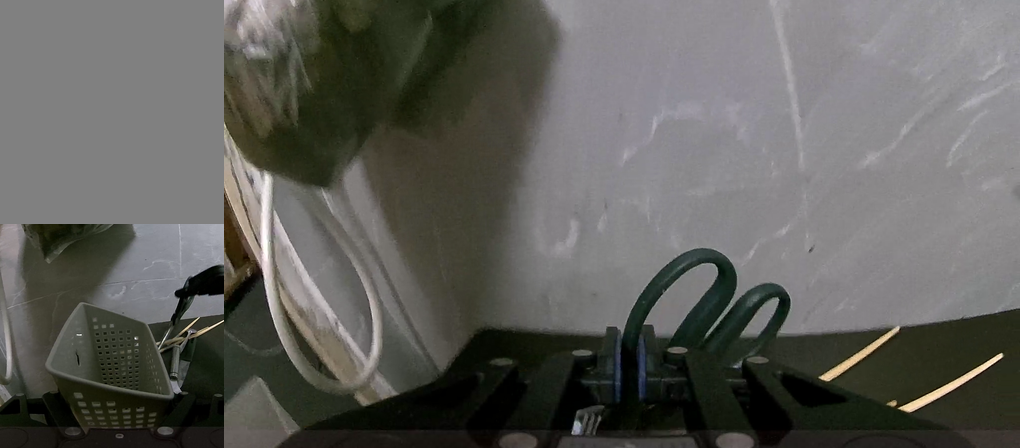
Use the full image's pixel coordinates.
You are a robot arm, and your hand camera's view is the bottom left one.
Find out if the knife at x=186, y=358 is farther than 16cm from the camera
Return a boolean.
true
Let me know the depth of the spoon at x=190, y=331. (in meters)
0.402m
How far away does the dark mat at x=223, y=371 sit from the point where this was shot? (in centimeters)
27.1cm
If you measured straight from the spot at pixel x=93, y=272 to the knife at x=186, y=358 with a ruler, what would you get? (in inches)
12.1in
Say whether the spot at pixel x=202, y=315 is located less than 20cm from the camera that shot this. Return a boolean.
false
